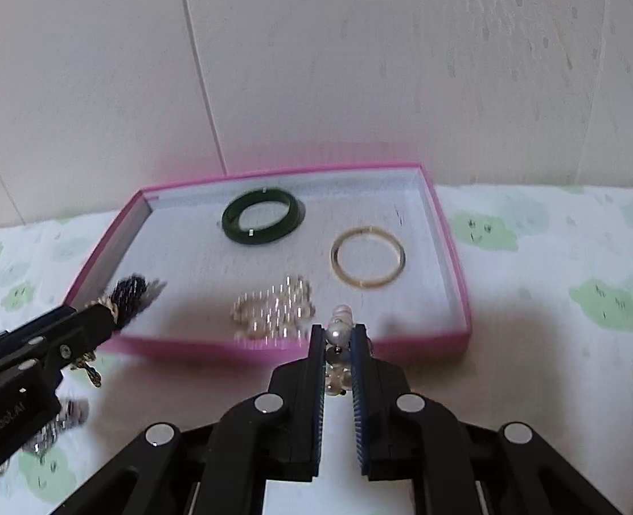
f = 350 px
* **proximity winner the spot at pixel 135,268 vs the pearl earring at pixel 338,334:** the pearl earring at pixel 338,334
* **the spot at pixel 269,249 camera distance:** 11 in
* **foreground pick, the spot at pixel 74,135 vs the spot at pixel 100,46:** the spot at pixel 100,46
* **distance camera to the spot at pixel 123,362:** 9 in
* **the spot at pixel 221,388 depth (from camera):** 8 in
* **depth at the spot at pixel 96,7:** 9 in
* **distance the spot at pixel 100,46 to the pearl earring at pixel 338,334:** 14 in
